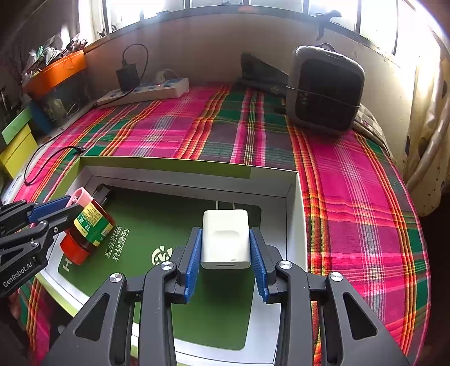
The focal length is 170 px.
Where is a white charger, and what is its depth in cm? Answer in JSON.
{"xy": [225, 240], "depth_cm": 11.0}
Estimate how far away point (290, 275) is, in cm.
6.8
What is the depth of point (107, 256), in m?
0.119
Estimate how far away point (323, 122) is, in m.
0.216
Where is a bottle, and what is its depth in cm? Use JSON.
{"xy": [91, 226], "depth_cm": 10.9}
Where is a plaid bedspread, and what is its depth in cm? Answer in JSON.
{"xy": [364, 233], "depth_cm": 12.8}
